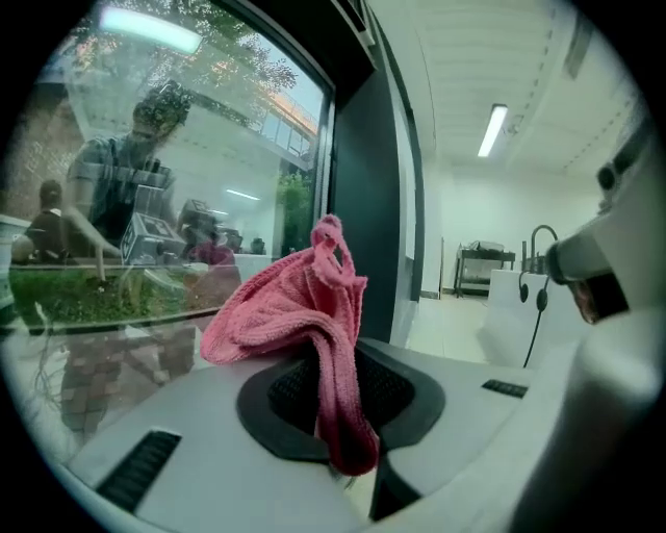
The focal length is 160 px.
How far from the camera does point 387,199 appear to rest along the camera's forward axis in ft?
0.522

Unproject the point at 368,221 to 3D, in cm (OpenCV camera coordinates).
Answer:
(3.8, -4.8, 17.2)

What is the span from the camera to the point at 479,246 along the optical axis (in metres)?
2.040

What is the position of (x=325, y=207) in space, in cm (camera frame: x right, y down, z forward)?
(-1.3, -7.6, 20.5)

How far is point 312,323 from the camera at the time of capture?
0.266ft

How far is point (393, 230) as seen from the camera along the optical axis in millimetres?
157

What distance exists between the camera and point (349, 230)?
7.30 inches

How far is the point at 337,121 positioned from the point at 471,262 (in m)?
3.011

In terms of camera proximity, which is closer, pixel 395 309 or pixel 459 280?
pixel 395 309

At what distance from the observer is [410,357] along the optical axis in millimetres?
70

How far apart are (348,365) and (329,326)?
0.025 meters

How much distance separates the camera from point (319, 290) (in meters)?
0.096

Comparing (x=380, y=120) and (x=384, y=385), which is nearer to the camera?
(x=384, y=385)

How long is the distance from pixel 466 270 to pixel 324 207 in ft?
9.863

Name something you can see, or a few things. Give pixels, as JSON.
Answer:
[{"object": "window glass", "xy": [157, 208]}, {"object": "pink cloth", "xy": [302, 312]}]

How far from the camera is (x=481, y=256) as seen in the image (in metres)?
2.019

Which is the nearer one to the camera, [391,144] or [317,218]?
[391,144]
